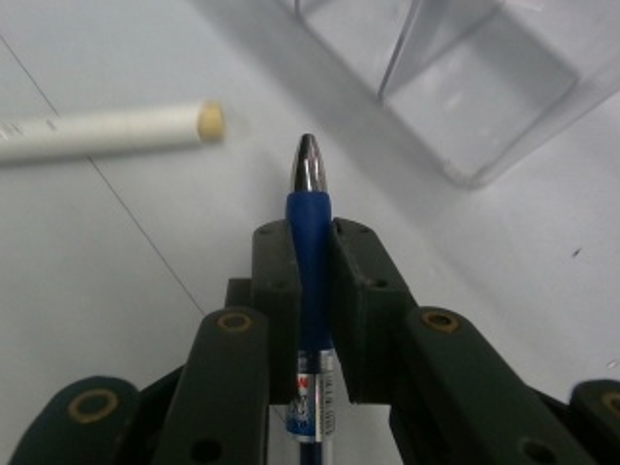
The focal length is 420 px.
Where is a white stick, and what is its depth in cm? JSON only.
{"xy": [171, 126], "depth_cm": 13.2}
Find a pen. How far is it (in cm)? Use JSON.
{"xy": [310, 419], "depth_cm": 8.8}
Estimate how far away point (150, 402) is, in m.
0.062
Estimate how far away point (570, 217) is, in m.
0.127
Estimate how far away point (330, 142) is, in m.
0.135
